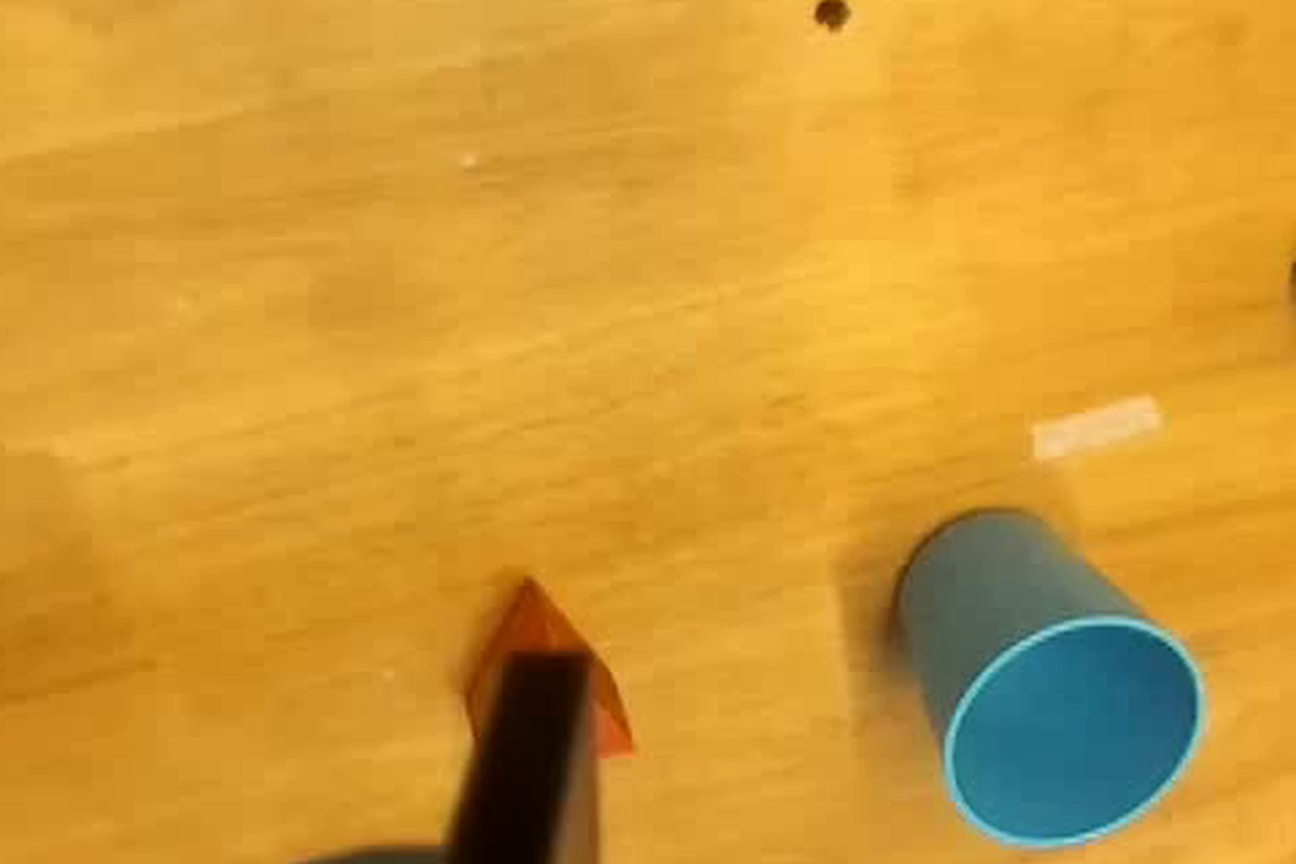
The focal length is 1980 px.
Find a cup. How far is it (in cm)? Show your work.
Position in the image: (1008, 603)
Endpoints: (902, 577), (1152, 803)
Size in the image = sqrt((1152 - 902)^2 + (803 - 577)^2) = 337 px
Real size ≈ 10.4 cm
Distance from the camera = focal length * real size / size in the image = 1980 * 10.4 / 337 = 61.1 cm
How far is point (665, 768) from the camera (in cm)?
65.8
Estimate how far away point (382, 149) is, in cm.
53.9
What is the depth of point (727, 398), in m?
0.597
